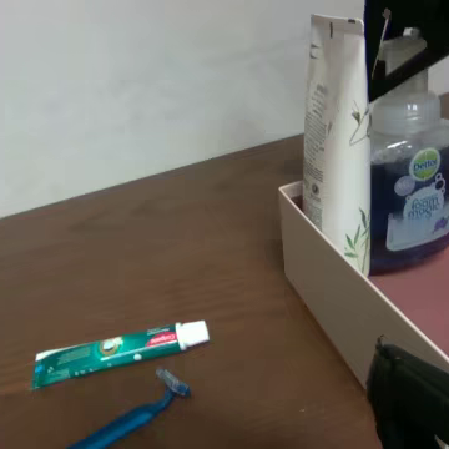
Measured at the fingertips, my distance to the toothpaste @ (62, 363) is 25.5 cm.
Distance from the claw tips to the soap bottle is estimated at 27.0 cm.
The side of the gripper that the white tube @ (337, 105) is on is the right.
In the gripper's forward direction, the gap from the tips to the white tube measures 17.1 cm.
